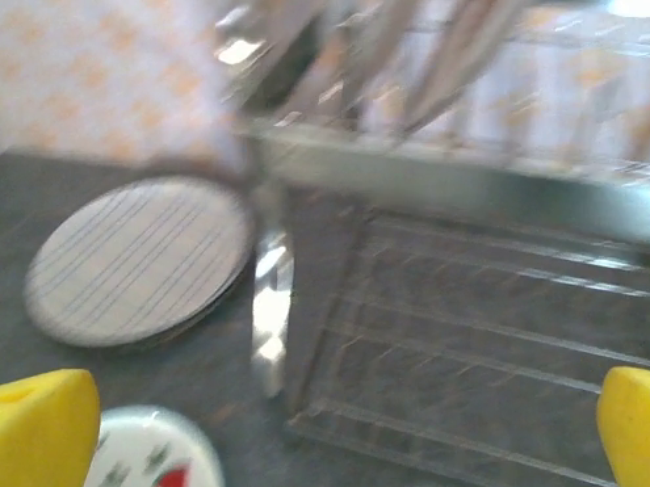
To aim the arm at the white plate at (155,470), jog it 171 millimetres to the left and 343 millimetres down.
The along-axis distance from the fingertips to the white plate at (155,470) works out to 234 millimetres.
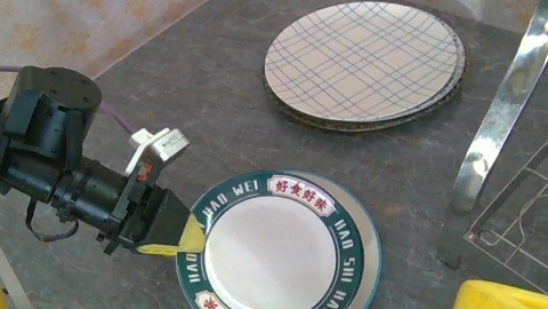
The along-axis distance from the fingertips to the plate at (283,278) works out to 267 millimetres.
